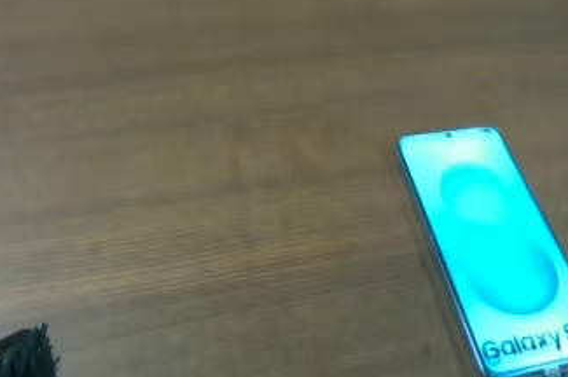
How far does the phone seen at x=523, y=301 sit to either side of the jaws in m? No need to be exact. Return JSON. Positive means right.
Answer:
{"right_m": 0.10}
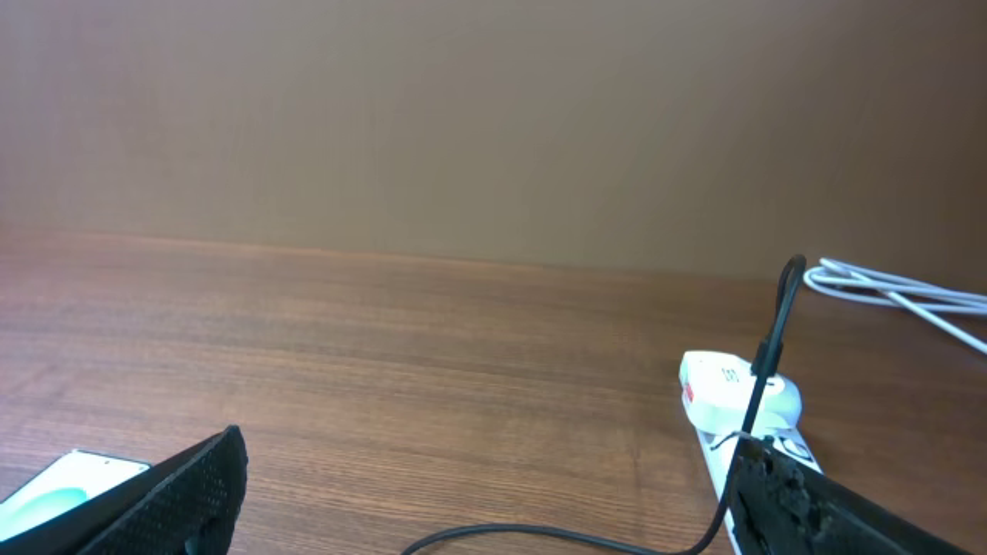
How far does the phone sit to either side of the jaws in m? No need to be exact. Return JSON. Count right as positive.
Answer:
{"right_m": -0.26}
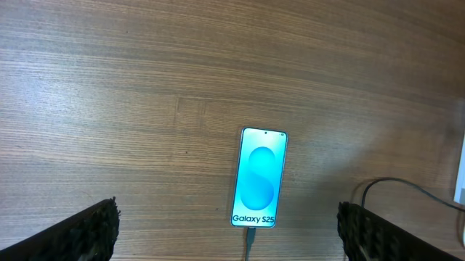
How far does the phone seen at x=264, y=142 sit to either side of the jaws in m? No need to be exact. Return JSON. Positive means right.
Answer:
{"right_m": 0.05}
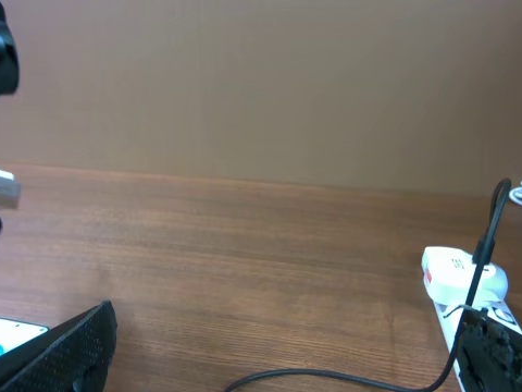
How far does the phone sit to either side of the jaws in m? No need to be exact. Return JSON. Count right as positive.
Answer:
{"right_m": -0.25}
